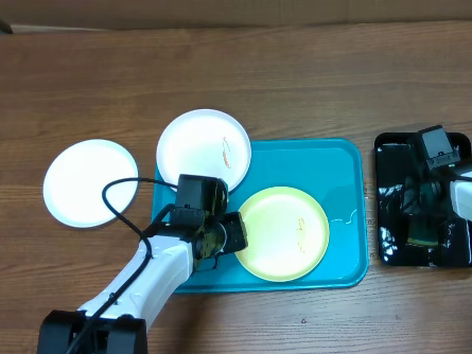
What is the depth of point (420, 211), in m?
0.838
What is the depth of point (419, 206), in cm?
83.7
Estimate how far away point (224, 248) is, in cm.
80.7
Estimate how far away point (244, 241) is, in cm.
80.9
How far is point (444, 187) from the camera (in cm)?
66.0
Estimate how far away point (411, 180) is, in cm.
84.8
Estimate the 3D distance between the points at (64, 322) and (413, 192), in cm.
58.7
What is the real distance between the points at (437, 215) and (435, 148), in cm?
15.4
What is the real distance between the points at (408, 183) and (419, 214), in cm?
5.7
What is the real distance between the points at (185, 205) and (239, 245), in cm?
14.4
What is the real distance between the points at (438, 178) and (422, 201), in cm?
12.9
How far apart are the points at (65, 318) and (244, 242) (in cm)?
38.4
